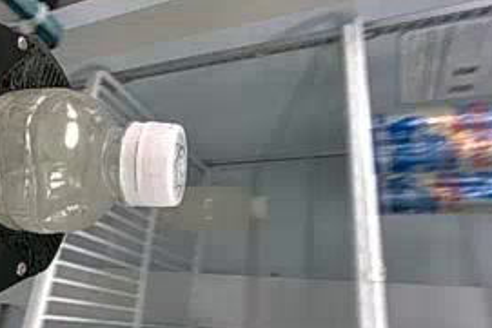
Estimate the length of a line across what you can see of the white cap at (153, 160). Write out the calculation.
Physical size ≈ 2.9 cm
Edges: (153, 122), (153, 205)
Size in pixels = 205 − 122 = 83 px
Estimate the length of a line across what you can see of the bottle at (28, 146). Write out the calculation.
Physical size ≈ 4.7 cm
Edges: (28, 91), (28, 229)
Size in pixels = 229 − 91 = 138 px
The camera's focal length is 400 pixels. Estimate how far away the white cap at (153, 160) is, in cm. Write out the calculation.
Distance from the camera = focal length × physical size ÷ size in pixels = 400 × 2.9 ÷ 83 = 14.0 cm
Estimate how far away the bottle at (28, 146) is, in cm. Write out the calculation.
Distance from the camera = focal length × physical size ÷ size in pixels = 400 × 4.7 ÷ 138 = 13.6 cm
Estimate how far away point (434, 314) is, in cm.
50.6
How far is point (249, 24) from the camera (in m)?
0.383
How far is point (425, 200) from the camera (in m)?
0.419
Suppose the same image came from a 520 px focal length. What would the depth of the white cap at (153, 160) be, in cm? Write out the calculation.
Distance from the camera = focal length × physical size ÷ size in pixels = 520 × 2.9 ÷ 83 = 18.2 cm
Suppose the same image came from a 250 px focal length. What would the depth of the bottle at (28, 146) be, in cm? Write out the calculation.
Distance from the camera = focal length × physical size ÷ size in pixels = 250 × 4.7 ÷ 138 = 8.5 cm
